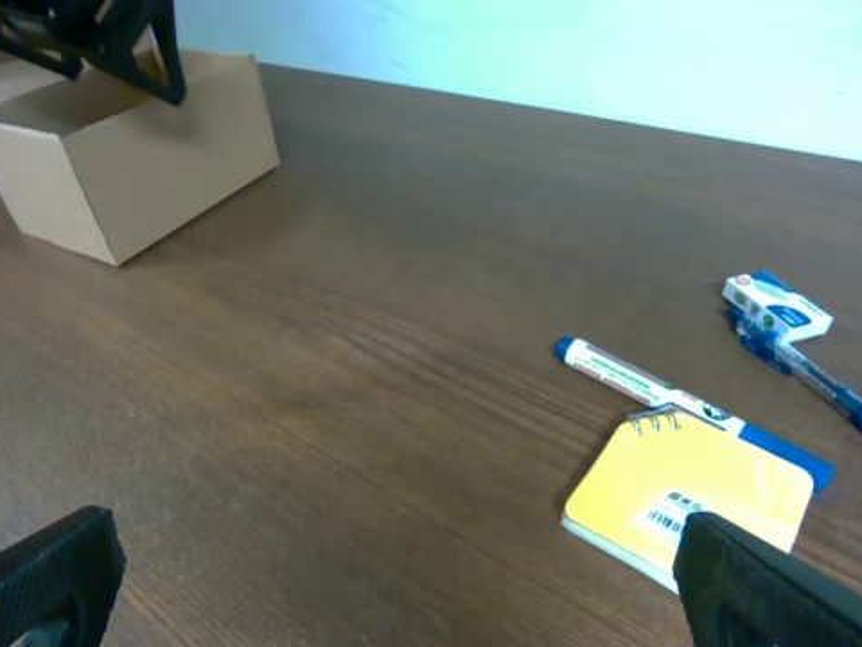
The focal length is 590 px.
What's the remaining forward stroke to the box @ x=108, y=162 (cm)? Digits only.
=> 34.6
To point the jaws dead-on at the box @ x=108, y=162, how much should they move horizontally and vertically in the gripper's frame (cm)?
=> 20.9 left, 0.4 up
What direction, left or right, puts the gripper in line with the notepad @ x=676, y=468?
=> right
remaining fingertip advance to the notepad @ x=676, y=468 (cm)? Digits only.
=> 13.7
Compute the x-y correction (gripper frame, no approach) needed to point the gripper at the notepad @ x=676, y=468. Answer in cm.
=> 12.2 right, 9.5 down
